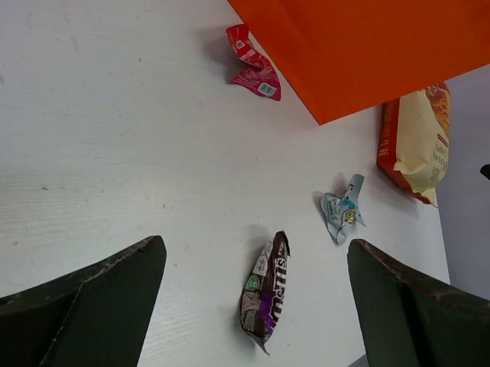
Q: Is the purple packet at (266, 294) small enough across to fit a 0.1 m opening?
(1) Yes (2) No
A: (1)
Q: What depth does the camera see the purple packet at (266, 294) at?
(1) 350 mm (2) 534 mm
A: (1)
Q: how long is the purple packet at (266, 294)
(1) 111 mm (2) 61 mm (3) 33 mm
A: (1)
